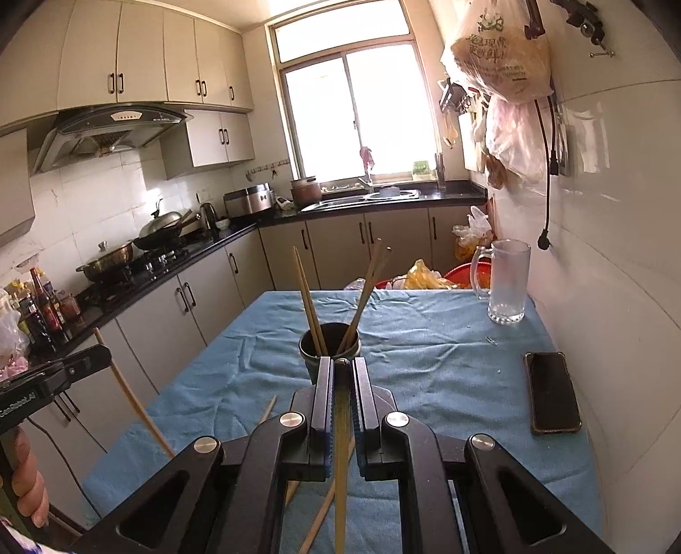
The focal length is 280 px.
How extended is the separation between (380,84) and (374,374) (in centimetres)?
210.8

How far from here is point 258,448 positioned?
0.057 metres

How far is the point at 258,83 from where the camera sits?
6.030ft

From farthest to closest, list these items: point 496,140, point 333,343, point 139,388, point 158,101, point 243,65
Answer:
point 243,65 > point 158,101 > point 139,388 > point 496,140 > point 333,343

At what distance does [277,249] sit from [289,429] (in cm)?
181.0

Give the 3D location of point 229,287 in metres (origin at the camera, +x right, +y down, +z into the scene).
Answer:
(-0.636, 0.054, 1.495)

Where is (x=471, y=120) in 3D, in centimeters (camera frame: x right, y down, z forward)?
(72.1, -87.5, 122.3)

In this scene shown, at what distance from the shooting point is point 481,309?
529 mm

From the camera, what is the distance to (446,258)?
1.511m

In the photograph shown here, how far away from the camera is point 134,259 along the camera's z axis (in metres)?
1.313

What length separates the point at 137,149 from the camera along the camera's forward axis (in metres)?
1.304

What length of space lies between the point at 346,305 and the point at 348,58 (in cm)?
208.7

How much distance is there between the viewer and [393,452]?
62 millimetres

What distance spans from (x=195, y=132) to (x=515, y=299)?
75.43 inches

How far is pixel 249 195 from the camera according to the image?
1.694m

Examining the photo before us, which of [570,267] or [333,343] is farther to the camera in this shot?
[570,267]

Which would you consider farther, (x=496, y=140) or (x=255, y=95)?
(x=255, y=95)
